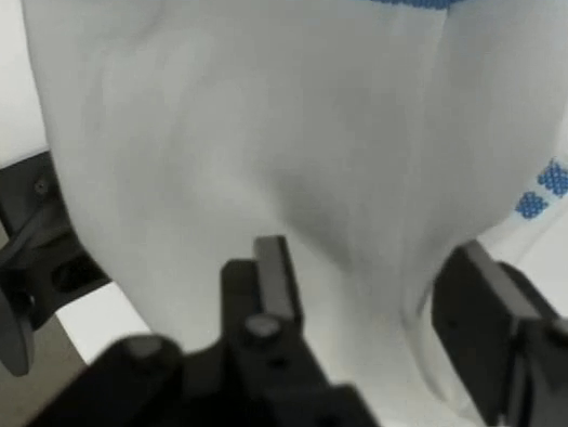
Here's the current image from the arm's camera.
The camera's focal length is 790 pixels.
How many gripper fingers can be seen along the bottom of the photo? There are two gripper fingers.
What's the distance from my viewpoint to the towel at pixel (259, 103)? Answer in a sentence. The towel at pixel (259, 103) lies at roughly 187 mm from the camera.
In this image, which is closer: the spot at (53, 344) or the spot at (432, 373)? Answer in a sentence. In the depth comparison of the spot at (53, 344) and the spot at (432, 373), the closer one is the spot at (432, 373).
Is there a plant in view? No, there isn't one.
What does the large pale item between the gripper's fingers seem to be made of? Woven fabric.
